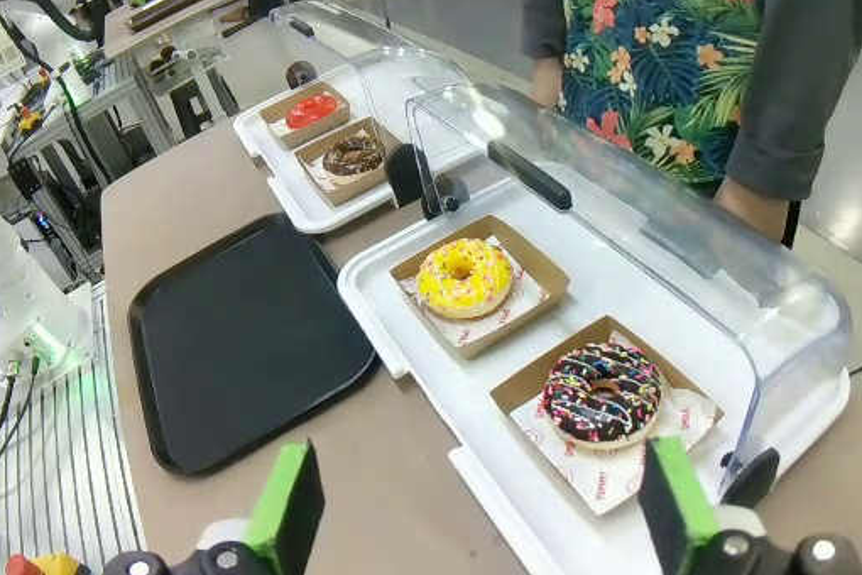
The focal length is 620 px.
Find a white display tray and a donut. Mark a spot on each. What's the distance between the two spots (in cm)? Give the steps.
White display tray: at (594, 564), depth ≈ 37.6 cm
Donut: at (604, 388), depth ≈ 43.6 cm
Difference across the image ≈ 11.3 cm
Depth difference = 43.6 − 37.6 = 6.0 cm
Total distance = √(difference across the image² + depth difference²) = √(11.3² + 6.0²) = 12.8 cm
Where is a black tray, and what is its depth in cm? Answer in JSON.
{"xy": [244, 332], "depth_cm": 65.2}
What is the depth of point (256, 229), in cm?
78.9
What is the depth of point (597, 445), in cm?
40.8
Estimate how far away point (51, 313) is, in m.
0.775
